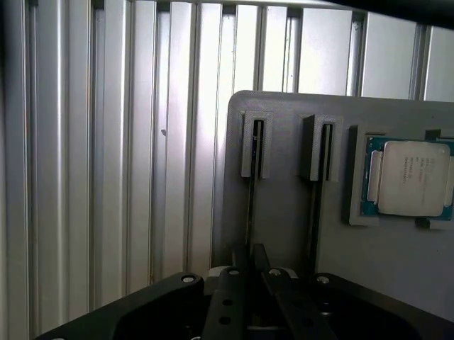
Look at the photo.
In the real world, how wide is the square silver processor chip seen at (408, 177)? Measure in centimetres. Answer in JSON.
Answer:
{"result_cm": 3.8}
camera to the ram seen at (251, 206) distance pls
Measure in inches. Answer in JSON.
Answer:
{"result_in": 6.6}
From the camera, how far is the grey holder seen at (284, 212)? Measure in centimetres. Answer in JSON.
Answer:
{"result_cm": 17.1}
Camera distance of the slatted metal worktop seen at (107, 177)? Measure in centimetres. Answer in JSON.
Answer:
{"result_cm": 17.8}
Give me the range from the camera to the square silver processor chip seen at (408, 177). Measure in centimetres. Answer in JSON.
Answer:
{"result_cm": 15.5}
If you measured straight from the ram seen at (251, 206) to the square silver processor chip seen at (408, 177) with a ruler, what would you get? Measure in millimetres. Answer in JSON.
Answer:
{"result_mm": 90}
